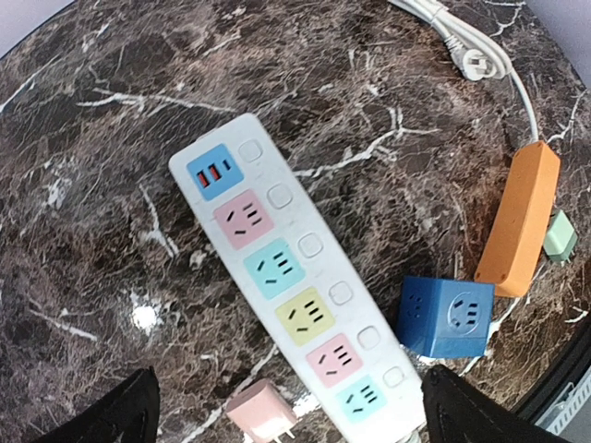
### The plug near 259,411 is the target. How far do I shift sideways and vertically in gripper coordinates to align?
left by 1.0 inches; down by 5.2 inches

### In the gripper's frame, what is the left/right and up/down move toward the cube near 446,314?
right by 4.3 inches; down by 2.1 inches

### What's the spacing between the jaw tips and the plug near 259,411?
~6.1 inches

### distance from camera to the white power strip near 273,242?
~8.9 inches

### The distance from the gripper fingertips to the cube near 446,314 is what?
~6.1 inches

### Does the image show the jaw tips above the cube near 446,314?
no

